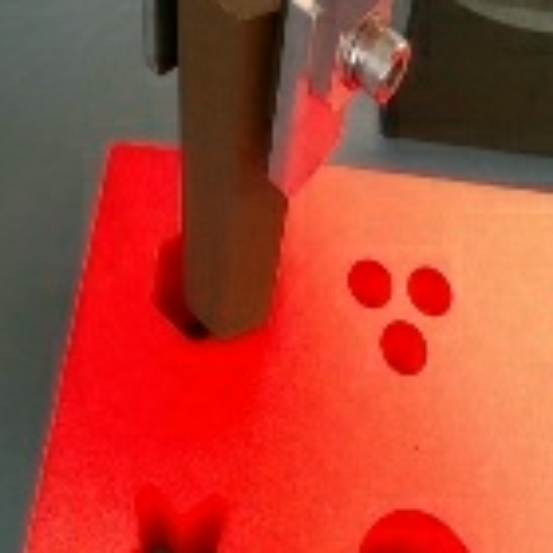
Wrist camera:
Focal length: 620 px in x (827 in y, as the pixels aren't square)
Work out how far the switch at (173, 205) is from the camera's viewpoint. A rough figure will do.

No switch in view, so I can't say.

